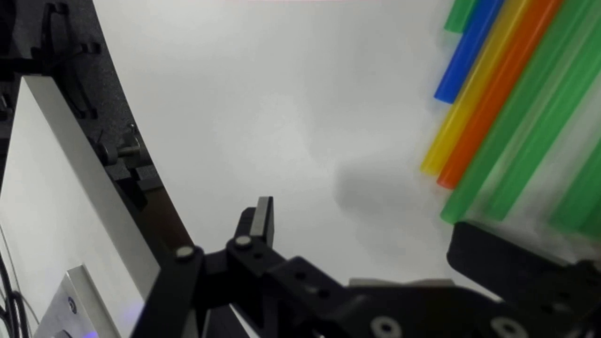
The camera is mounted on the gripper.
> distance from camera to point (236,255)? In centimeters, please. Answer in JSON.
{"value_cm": 10.7}
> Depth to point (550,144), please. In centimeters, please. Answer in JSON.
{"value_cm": 11.2}
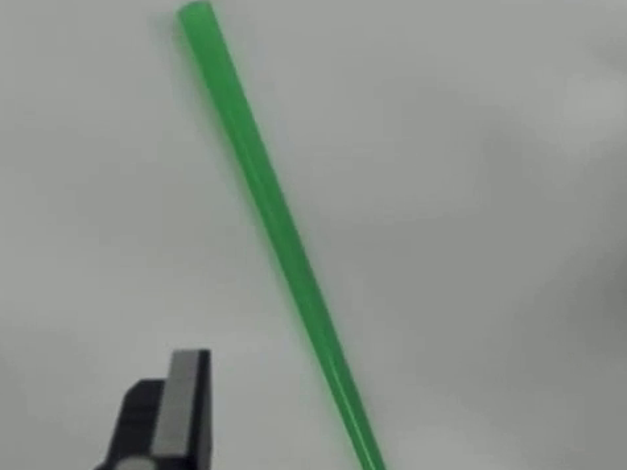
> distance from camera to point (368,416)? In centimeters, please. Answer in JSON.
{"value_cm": 30.1}
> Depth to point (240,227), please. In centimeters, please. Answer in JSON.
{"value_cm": 25.1}
